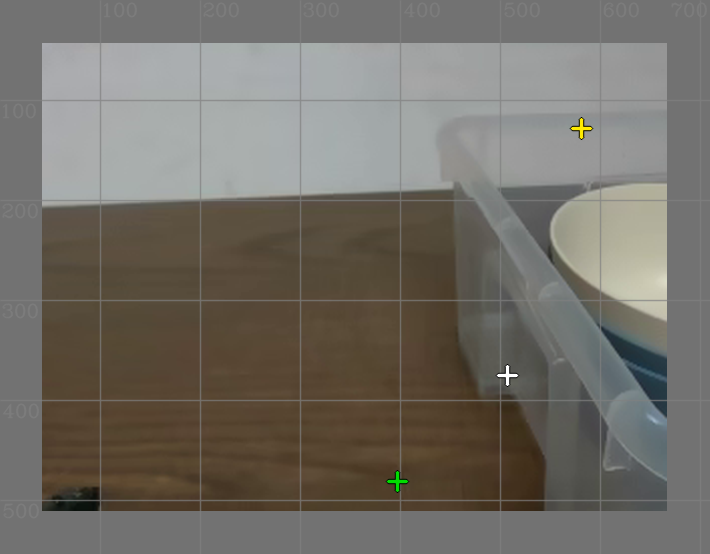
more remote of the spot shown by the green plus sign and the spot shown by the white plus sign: the spot shown by the white plus sign
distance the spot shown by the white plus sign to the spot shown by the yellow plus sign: 152 mm
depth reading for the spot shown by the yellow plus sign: 377 mm
